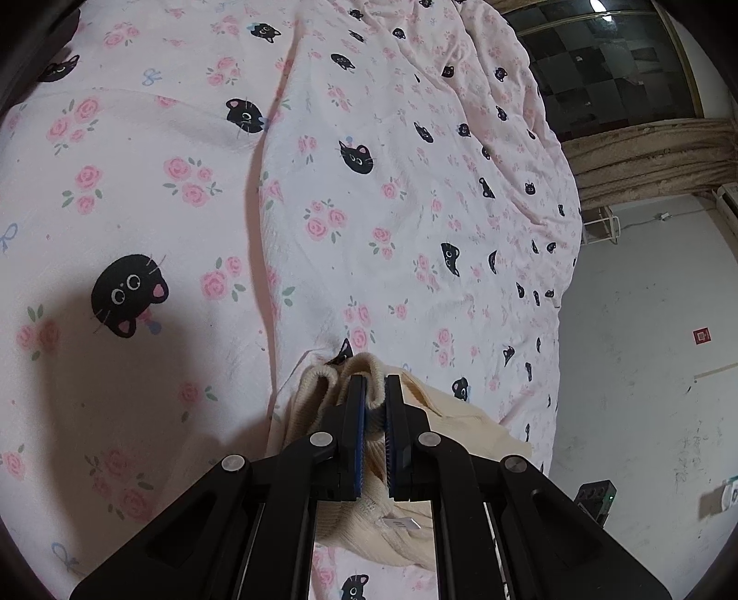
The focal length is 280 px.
How much extra distance from the camera does the point at (283, 208) have compared with the point at (168, 449)?
=> 5.2 cm
Give me the range from the camera to the cream knitted garment at (406, 521).
=> 12.2 cm
What's the z-distance of the point at (610, 251) from the camera?
=> 142.5 cm
I'd like the distance from the camera to the point at (538, 201).
=> 52.2 cm
Which object, the point at (158, 417) or the point at (365, 226), has more distance to the camera?
=> the point at (365, 226)
